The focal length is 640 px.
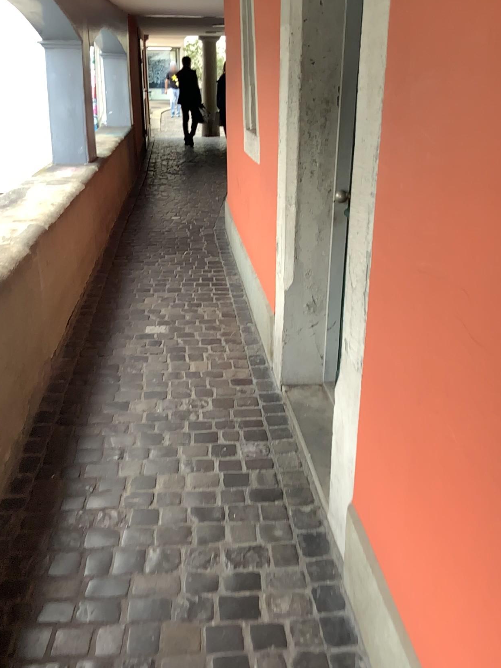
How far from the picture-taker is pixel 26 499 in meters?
2.12

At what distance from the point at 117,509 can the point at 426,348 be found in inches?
51.7

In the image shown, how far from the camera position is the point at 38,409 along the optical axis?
265 cm

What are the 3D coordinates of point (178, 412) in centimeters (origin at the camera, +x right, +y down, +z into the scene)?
(-30, 32, 265)

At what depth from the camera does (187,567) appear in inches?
72.7

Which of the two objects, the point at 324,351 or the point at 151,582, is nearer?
the point at 151,582

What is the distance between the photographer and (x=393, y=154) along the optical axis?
4.12ft

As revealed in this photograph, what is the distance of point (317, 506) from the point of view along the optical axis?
2.09 meters

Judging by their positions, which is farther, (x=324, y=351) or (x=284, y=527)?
(x=324, y=351)

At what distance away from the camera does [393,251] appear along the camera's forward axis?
51.3 inches

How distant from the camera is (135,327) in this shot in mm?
3469

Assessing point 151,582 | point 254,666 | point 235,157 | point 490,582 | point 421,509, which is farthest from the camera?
point 235,157

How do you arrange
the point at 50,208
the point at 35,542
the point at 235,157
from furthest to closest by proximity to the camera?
1. the point at 235,157
2. the point at 50,208
3. the point at 35,542

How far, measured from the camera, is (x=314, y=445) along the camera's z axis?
2.42m

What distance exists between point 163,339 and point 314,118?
1.42m

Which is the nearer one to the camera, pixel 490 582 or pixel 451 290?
pixel 490 582

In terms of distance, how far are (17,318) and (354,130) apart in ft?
4.59

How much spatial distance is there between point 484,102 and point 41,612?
158 cm

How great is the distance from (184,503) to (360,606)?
0.71m

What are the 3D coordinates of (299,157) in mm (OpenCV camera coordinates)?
(187, -670, 2437)

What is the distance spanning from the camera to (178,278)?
13.9ft

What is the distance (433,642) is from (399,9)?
1.18 m

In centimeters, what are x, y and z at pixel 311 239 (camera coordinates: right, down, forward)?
(24, -37, 255)
